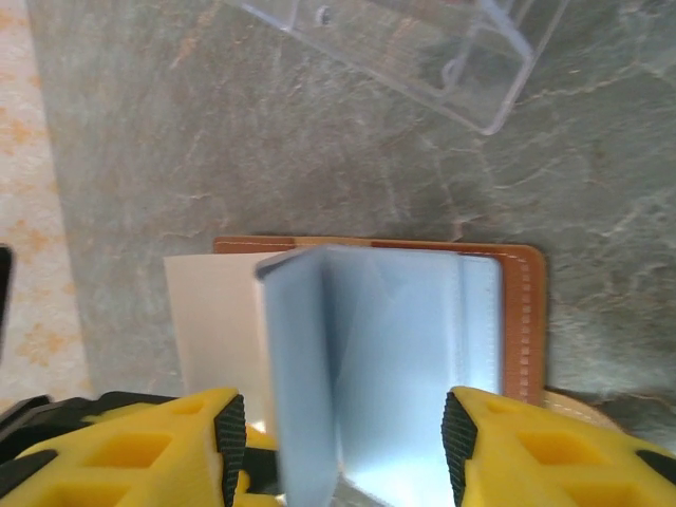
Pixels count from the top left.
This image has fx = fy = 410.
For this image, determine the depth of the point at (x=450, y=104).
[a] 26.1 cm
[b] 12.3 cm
b
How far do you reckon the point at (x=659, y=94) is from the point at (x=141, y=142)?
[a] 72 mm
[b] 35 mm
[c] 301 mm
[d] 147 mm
c
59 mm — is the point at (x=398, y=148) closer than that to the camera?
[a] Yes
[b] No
b
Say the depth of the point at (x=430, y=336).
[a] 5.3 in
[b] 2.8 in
a
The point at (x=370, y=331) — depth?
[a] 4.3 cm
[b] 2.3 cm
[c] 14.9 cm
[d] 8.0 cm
c
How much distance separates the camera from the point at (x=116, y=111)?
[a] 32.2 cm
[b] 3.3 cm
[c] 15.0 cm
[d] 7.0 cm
a
